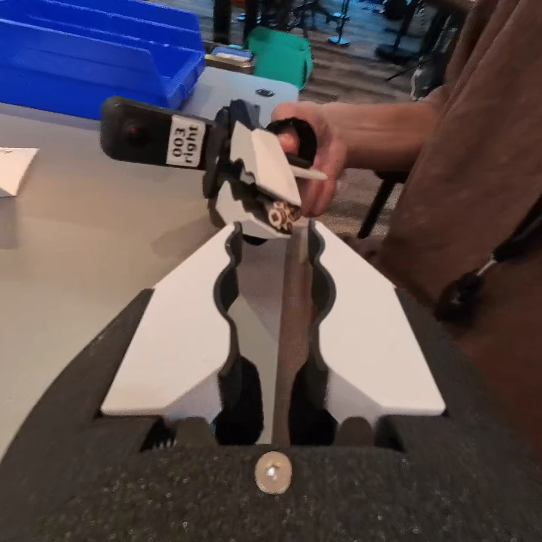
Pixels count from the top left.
From the viewpoint of this photo, the brown garment at 528,168 is 7.0 inches away.
The point at 9,439 lies at roughly 7.5 inches from the camera.
The grey table at 30,288 lies at roughly 9.9 inches from the camera.
The point at 363,404 appears at a camera distance of 2.6 inches.
Measured from the camera, the point at 349,198 is 58.7 inches away.
In this image, the depth of the point at 27,266 is roughly 10.4 inches.
